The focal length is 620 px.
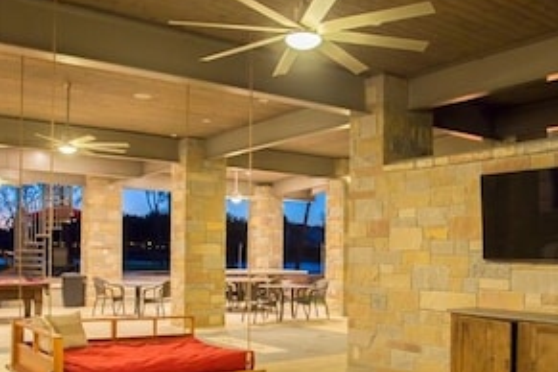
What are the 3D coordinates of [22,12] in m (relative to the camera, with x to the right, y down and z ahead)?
(-1.98, -1.32, 5.01)

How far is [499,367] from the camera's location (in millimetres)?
4773

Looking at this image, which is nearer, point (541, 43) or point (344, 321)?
point (541, 43)

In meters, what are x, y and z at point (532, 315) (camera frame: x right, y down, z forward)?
(2.03, 1.04, 4.90)

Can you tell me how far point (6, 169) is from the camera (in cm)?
1174

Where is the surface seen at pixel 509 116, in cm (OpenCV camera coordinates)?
(293, -87, 807)

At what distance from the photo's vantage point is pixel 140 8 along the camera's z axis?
5.25 m

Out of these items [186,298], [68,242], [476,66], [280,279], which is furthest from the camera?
[68,242]

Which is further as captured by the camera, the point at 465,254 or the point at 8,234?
the point at 8,234

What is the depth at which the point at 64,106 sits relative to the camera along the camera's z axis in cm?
843

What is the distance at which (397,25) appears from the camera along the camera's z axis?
5528mm

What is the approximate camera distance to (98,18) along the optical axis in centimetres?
534

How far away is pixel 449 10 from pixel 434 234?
210 centimetres

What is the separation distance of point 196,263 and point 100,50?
506cm

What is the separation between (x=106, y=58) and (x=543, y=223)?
389 cm

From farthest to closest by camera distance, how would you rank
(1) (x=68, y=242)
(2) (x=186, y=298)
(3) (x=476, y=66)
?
1. (1) (x=68, y=242)
2. (2) (x=186, y=298)
3. (3) (x=476, y=66)

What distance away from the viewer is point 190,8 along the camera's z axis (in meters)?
5.19

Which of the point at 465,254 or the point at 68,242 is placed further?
the point at 68,242

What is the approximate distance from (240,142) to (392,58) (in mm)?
3607

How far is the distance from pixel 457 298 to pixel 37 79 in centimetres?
503

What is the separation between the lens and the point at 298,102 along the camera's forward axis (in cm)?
658

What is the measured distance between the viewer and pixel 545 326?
4.53 m

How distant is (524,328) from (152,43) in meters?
3.90
